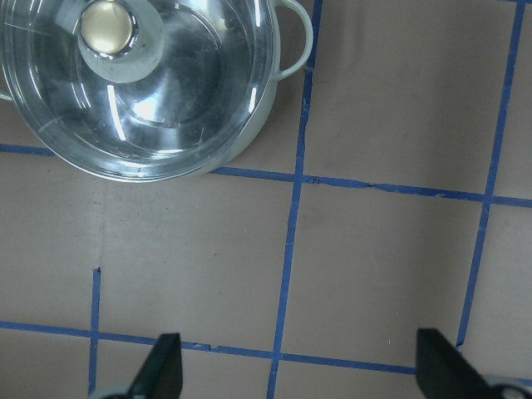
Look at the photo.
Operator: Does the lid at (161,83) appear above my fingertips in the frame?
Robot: yes
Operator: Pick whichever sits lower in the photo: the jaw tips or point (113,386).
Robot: point (113,386)
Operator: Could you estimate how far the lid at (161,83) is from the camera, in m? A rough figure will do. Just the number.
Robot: 0.43
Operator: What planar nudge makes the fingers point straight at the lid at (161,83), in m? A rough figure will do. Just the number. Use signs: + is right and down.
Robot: (-0.13, -0.16)
